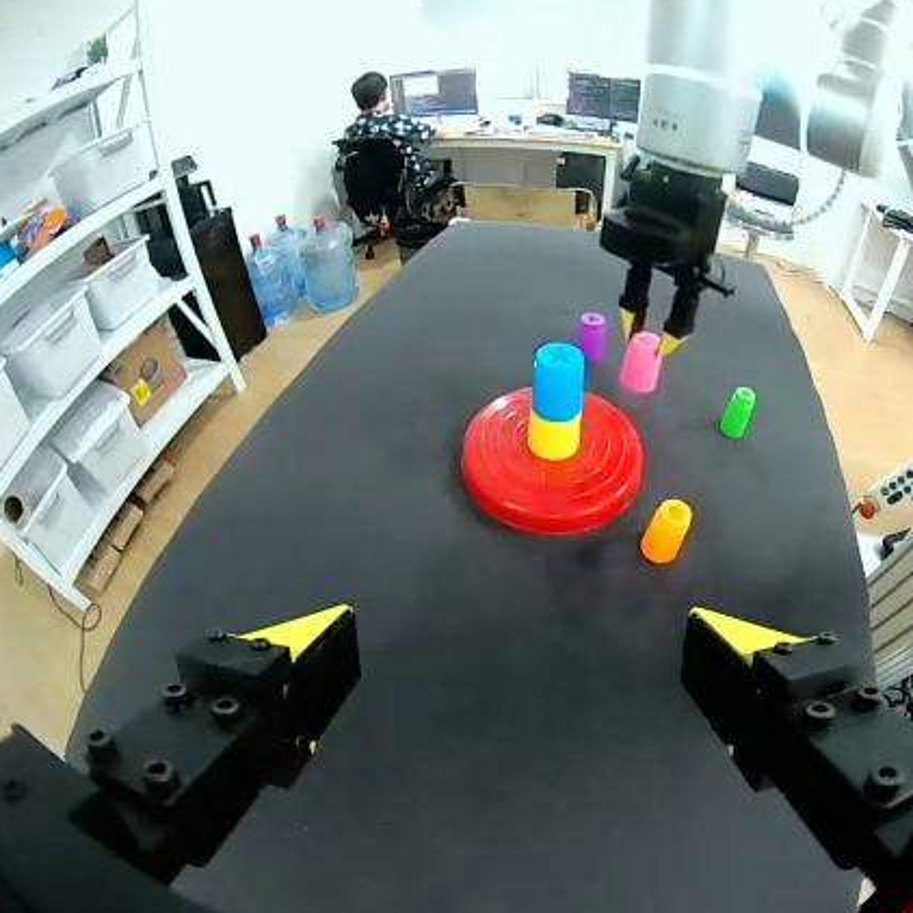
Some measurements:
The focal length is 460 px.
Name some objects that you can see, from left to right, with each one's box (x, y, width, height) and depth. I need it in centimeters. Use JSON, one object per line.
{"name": "white metal shelf", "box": [58, 359, 171, 225], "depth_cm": 145.2}
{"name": "cardboard box", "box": [104, 318, 82, 108], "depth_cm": 124.1}
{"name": "blue water bottle", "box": [247, 234, 52, 93], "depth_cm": 182.9}
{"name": "blue water bottle", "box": [268, 214, 39, 82], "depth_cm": 184.6}
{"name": "computer monitor", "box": [392, 69, 86, 48], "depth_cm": 235.2}
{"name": "red plate", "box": [461, 387, 182, 147], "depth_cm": 38.9}
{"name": "yellow cup", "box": [528, 413, 54, 48], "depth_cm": 39.7}
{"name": "computer monitor", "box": [567, 71, 45, 48], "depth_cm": 217.4}
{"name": "computer monitor", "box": [610, 78, 30, 45], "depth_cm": 208.1}
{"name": "orange cup", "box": [640, 500, 52, 65], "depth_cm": 34.3}

